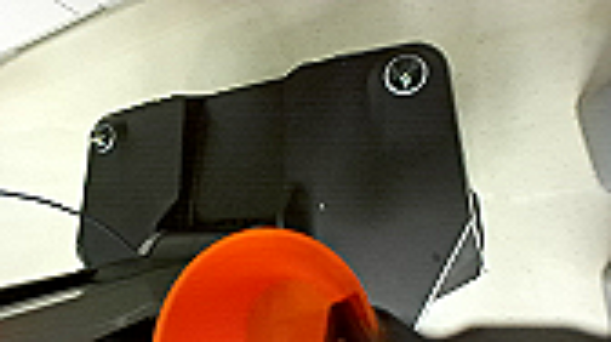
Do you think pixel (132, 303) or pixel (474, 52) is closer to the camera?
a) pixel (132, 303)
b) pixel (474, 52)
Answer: a
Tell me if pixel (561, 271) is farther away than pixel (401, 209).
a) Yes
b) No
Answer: a
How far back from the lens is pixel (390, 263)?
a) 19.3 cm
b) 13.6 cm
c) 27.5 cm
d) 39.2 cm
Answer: d
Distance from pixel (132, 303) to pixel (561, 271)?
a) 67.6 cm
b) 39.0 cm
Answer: a
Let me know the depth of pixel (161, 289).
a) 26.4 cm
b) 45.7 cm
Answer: a
